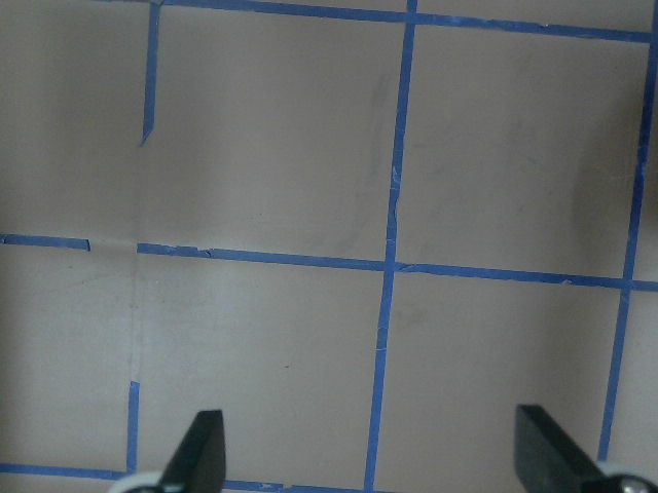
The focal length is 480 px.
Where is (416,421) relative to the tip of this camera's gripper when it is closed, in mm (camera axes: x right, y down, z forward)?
(75, 119, 323)

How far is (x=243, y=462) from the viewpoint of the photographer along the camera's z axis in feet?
1.60

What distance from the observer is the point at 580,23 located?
45.0cm

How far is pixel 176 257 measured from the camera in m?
0.47

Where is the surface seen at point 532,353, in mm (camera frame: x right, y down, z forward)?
(200, 107, 477)

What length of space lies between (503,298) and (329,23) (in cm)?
31.4

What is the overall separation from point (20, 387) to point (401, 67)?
496 mm

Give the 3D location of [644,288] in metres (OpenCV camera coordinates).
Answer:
(0.309, 0.041, 0.471)

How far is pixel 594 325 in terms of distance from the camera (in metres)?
0.47

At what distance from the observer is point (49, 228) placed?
0.47 m

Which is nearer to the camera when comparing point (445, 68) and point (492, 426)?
point (445, 68)

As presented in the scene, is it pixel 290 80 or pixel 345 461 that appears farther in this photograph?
pixel 345 461

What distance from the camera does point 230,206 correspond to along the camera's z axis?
46.6cm

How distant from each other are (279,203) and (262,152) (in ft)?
0.17

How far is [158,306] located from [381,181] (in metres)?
0.25

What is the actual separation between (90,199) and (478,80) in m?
0.39

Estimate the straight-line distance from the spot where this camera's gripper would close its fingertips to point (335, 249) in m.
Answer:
0.31

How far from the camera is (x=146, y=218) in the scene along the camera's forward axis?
46.7 centimetres

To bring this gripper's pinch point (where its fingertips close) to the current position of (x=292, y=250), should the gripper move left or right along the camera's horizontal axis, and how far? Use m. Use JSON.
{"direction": "left", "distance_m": 0.050}

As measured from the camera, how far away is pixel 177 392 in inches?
18.98

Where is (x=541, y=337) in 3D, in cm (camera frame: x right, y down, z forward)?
(20.9, 9.1, 47.6)

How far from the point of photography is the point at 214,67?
454mm

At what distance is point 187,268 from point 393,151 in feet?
0.76

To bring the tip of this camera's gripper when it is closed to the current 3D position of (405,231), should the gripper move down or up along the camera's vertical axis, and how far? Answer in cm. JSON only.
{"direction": "up", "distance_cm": 7.2}
